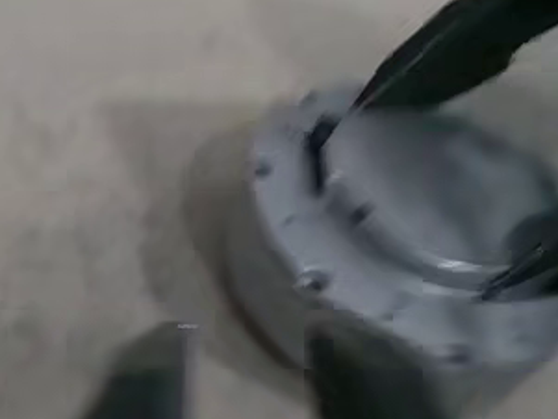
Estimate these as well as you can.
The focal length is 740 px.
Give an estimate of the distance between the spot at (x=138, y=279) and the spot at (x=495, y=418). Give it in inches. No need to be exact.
4 inches
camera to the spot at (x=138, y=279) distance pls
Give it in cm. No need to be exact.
18 centimetres
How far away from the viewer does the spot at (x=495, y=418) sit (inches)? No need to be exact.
7 inches
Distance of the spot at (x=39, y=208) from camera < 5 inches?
No
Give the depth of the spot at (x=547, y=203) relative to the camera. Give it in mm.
187 millimetres
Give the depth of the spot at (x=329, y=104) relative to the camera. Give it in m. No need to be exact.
0.20 metres
